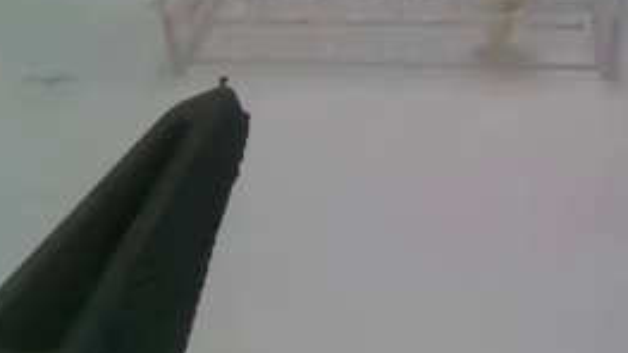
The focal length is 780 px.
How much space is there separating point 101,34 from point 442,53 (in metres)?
0.199

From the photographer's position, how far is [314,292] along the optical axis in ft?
1.011

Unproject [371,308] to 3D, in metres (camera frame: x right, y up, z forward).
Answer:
(0.023, -0.050, 0.298)

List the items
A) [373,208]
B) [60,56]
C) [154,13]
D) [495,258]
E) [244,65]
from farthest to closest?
[154,13] > [60,56] > [244,65] > [373,208] > [495,258]

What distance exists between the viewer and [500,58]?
407mm

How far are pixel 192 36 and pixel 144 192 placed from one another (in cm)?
35.5

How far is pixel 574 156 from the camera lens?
34.8 centimetres

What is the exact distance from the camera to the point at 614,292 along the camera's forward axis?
28.6 centimetres

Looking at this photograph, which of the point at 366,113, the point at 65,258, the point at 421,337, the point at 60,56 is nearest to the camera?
the point at 65,258

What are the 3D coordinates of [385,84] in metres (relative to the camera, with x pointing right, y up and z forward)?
(0.038, 0.048, 0.408)

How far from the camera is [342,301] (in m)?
0.302

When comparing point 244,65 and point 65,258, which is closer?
point 65,258

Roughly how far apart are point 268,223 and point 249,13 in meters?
0.152

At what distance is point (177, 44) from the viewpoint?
43.5 cm

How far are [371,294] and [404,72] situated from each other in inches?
5.99

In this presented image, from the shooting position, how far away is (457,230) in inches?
12.66

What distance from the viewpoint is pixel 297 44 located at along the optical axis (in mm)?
441

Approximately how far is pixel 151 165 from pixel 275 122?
0.944ft

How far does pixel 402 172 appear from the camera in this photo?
0.354 metres

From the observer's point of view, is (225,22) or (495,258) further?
(225,22)

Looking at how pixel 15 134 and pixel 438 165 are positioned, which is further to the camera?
pixel 15 134

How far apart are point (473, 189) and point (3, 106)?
0.808 feet

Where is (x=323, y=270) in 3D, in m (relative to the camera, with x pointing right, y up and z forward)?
(0.005, -0.037, 0.315)
